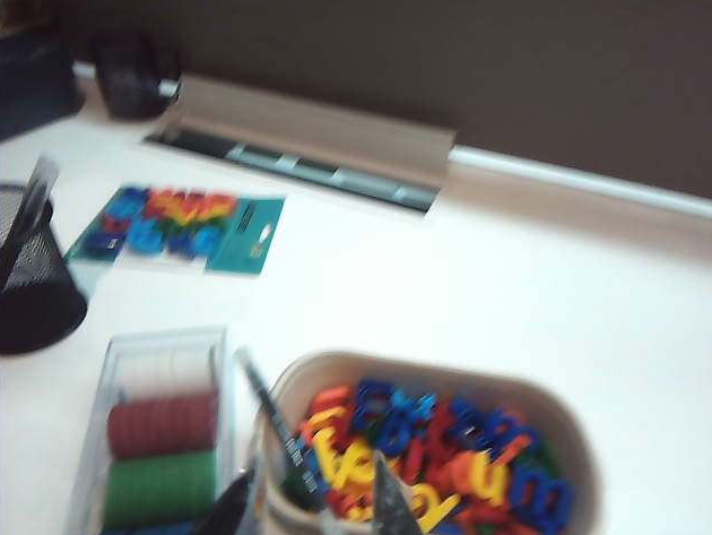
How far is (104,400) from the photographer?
12.39 inches

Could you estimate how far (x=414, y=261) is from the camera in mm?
487

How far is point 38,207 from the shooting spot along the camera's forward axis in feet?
1.176

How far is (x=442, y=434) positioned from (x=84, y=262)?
0.348 metres

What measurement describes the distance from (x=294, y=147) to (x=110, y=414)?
0.433 m

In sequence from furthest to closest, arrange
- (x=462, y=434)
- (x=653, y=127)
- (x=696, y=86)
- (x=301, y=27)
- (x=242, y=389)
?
(x=301, y=27), (x=653, y=127), (x=696, y=86), (x=242, y=389), (x=462, y=434)

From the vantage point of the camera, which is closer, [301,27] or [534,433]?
[534,433]

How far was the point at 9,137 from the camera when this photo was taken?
2.069 feet

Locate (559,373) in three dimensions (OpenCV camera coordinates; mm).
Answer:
(155, 81, 390)

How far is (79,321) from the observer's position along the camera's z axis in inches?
16.01

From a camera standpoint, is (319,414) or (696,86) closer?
(319,414)

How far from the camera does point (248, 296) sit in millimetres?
440

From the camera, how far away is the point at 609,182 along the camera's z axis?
59.3cm

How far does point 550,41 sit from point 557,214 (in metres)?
0.177

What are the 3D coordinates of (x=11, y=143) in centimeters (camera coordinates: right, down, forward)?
(-41.4, -15.0, 62.6)

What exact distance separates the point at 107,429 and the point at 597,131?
534 mm

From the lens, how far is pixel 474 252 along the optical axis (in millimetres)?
503

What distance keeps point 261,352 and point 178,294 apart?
10.0 centimetres

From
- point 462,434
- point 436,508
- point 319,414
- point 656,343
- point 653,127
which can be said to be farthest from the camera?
point 653,127

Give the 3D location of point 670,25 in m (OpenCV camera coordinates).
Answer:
(0.291, -0.223, 0.469)

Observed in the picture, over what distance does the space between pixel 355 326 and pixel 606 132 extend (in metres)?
0.358

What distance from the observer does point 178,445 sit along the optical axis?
298mm
